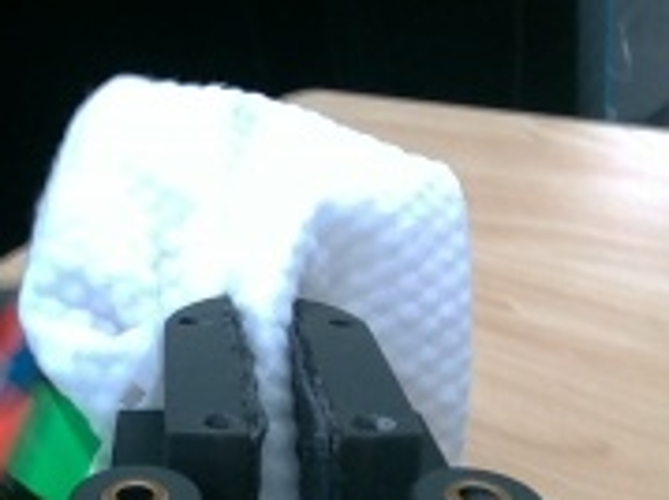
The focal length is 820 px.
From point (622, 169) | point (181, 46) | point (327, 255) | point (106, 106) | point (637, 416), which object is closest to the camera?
point (327, 255)

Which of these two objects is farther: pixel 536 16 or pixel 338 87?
pixel 338 87

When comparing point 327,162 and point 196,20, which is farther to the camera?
point 196,20

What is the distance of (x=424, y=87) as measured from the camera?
4.891 feet

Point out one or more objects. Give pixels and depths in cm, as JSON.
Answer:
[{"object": "white wipe", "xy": [244, 210], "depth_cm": 11.5}]

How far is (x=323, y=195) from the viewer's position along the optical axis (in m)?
0.11

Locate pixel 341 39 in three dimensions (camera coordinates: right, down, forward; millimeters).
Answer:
(6, -373, 1507)

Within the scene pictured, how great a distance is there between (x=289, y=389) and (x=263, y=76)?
1.42 m

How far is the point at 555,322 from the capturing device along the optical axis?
0.37m

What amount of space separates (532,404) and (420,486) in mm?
266

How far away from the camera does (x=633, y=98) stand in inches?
68.64

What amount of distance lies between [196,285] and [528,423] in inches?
9.20

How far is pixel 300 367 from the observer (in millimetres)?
89

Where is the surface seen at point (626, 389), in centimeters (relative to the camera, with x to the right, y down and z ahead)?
(10.8, 5.4, 32.5)

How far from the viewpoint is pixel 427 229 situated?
0.12 metres

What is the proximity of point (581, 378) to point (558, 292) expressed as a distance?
0.195 feet

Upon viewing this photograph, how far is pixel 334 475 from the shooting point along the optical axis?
0.07m

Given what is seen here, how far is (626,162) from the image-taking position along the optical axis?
1.570 feet
